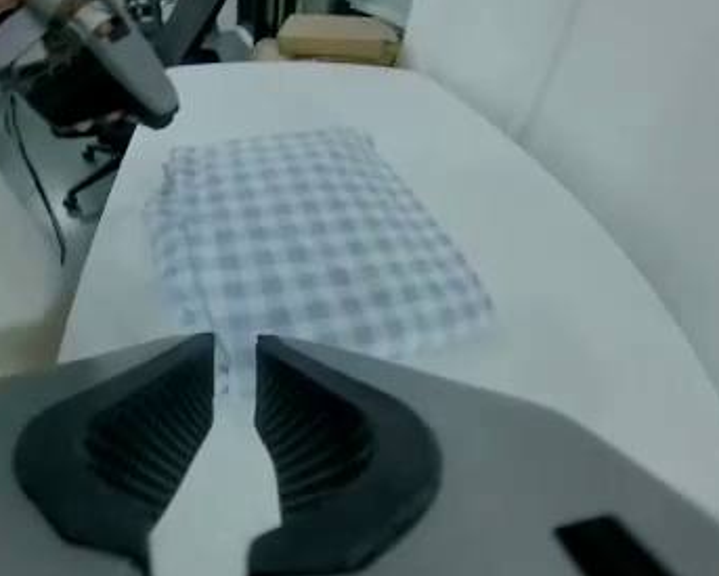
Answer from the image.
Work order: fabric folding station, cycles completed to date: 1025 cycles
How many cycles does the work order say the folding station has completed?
The work order lists 1025 cycles completed.
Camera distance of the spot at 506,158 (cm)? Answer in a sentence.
Its depth is about 45.8 cm.
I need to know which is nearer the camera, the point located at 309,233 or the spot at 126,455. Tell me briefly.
Going with the spot at 126,455.
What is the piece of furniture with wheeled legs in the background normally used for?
Sitting on.
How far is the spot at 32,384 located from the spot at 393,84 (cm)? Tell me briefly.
Roughly 66.4 cm in a straight line.
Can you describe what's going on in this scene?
A gripper with two dark, ribbed fingers is positioned over a white table where a folded piece of checked fabric lies. A second dark piece of equipment reaches in from the upper left. In the background there are a wheeled chair and a brown box, with a plain white wall or panel on the right.
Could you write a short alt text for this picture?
A gripper's view of folded checkered cloth on a white table.
